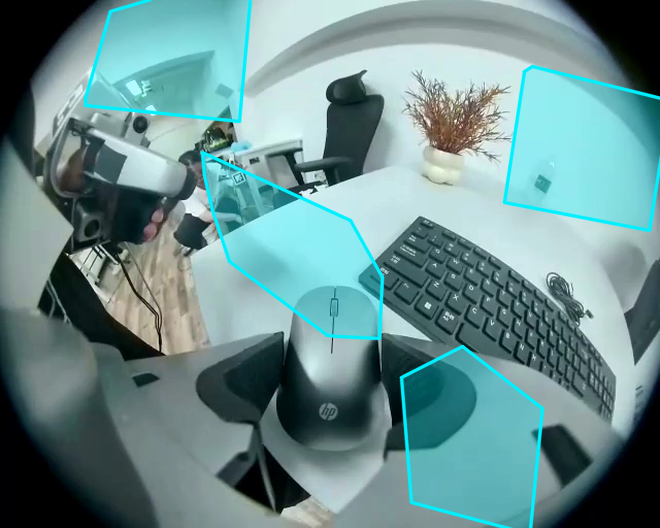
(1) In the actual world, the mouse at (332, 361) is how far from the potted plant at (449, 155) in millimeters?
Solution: 443
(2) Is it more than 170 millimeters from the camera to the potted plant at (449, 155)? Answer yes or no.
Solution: yes
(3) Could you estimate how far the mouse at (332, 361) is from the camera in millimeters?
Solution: 80
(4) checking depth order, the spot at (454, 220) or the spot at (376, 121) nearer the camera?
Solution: spot at (454, 220)
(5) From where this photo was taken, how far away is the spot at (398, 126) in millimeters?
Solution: 628
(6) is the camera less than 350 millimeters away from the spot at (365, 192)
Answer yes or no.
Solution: yes
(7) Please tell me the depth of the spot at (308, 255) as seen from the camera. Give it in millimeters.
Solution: 172
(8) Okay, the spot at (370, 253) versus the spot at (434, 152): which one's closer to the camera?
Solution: spot at (370, 253)
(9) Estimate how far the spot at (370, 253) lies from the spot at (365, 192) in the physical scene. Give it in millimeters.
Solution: 165
